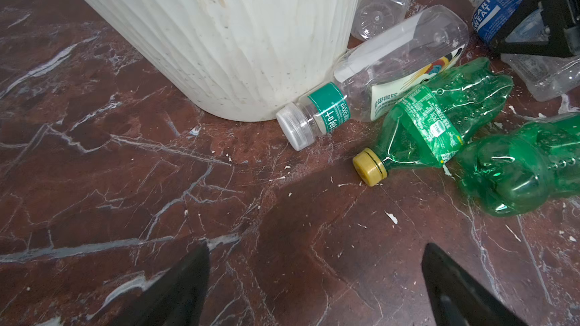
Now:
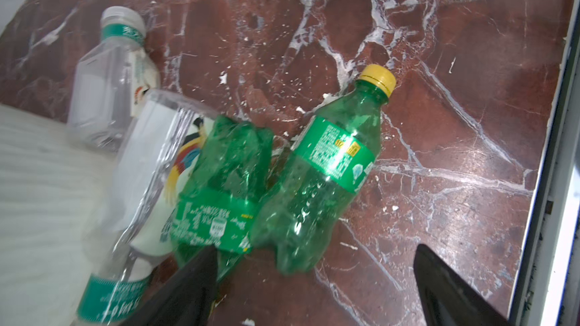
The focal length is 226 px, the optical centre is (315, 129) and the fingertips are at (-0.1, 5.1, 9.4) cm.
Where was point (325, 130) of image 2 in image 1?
out of view
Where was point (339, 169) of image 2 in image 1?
out of view
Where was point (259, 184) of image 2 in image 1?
[476, 127]
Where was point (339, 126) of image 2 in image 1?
out of view
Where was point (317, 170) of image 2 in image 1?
out of view
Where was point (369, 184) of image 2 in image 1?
[554, 204]
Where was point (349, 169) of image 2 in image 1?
out of view
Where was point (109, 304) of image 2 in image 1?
[330, 108]
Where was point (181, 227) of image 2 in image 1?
[413, 105]
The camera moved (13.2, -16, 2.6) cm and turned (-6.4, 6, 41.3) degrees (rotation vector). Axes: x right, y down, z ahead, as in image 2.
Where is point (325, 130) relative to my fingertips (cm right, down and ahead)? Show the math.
In image 1: out of view, so can't triangulate
Depth ≈ 15.9 cm
Right of the camera = (x - centre x) × depth / focal length = (325 - 315) × 15.9 / 226 = 0.7 cm
Down from the camera = (y - centre y) × depth / focal length = (130 - 129) × 15.9 / 226 = 0.1 cm
Offset = (right, down, depth) - fingertips = (0.7, 0.1, 15.9) - (-0.1, 5.1, 9.4) = (0.8, -5.0, 6.5) cm
Between the fingers? no
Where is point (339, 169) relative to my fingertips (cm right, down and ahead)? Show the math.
In image 1: out of view, so can't triangulate
Depth ≈ 15.3 cm
Right of the camera ≈ 1.6 cm
Down from the camera ≈ 2.5 cm
Offset = (right, down, depth) - fingertips = (1.6, 2.5, 15.3) - (-0.1, 5.1, 9.4) = (1.7, -2.6, 5.9) cm
Between the fingers? no
